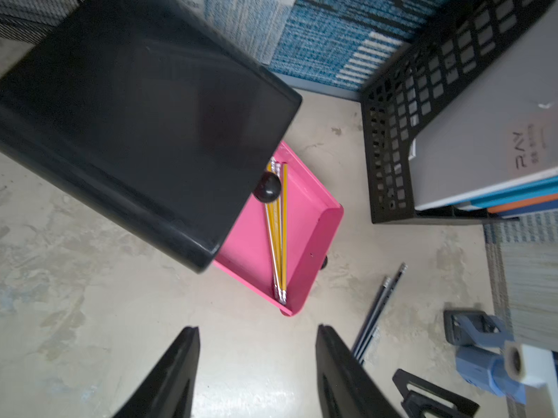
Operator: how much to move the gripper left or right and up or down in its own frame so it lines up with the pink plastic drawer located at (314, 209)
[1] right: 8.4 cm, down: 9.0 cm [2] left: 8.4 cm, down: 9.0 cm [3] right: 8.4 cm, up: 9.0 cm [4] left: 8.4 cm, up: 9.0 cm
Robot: 1
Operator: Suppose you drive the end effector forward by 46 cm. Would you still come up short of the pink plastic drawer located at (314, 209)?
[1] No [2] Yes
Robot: 1
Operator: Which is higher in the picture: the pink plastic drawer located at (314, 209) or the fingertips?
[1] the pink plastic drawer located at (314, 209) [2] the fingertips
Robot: 1
